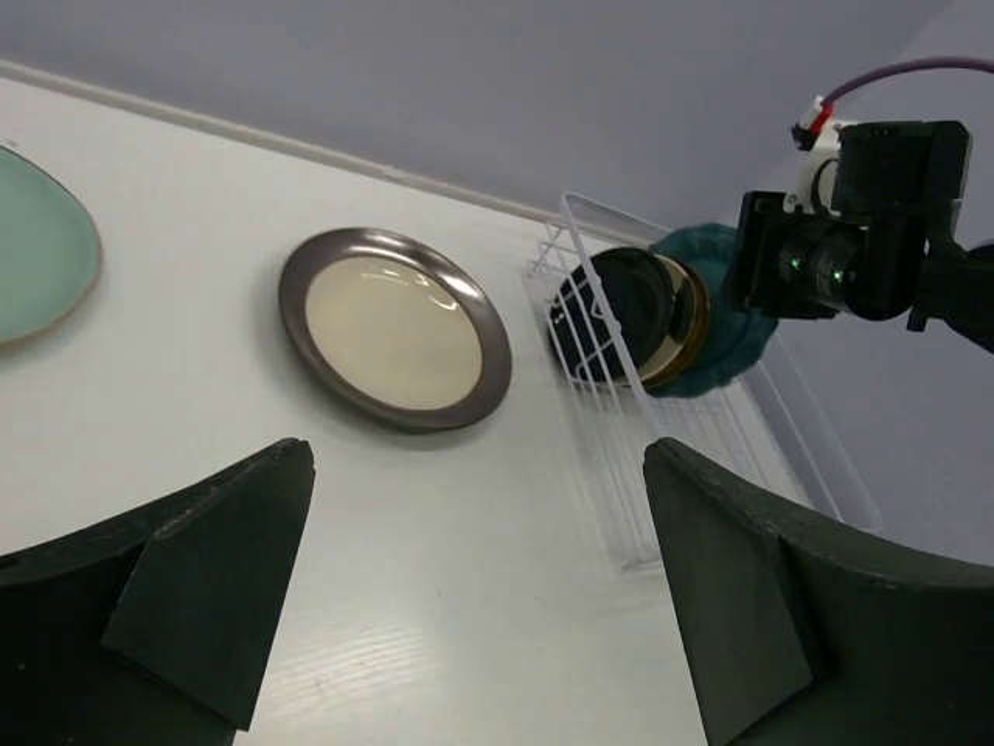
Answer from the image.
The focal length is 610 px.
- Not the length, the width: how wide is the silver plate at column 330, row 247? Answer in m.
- Best guess: 0.219 metres.
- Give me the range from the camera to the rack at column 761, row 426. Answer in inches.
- Estimated at 33.3 inches.
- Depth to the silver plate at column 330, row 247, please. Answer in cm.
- Approximately 54.5 centimetres.
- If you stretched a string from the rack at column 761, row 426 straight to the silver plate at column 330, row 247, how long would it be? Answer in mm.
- About 626 millimetres, straight-line.
